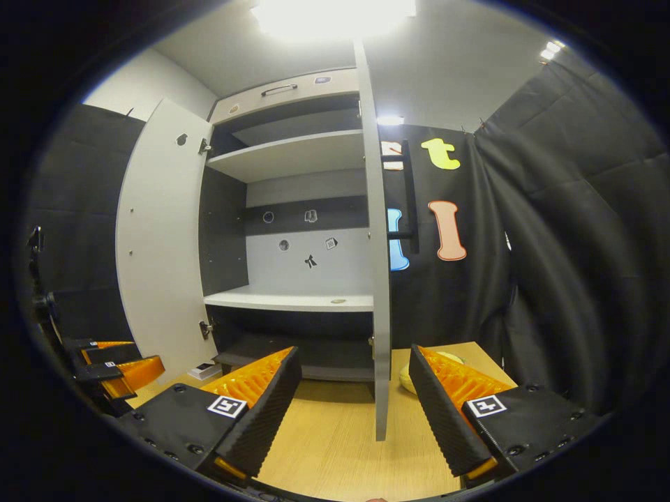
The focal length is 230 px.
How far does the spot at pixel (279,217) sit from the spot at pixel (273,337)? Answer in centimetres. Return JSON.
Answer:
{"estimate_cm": 52.0}
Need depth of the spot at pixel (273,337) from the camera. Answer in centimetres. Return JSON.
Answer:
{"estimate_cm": 79.4}
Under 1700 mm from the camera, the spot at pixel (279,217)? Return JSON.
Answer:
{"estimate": true}
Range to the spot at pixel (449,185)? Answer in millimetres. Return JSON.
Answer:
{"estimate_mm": 943}
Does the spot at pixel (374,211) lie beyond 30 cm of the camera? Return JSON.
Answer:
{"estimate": false}
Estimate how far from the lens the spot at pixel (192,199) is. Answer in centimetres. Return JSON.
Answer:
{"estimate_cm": 53.3}
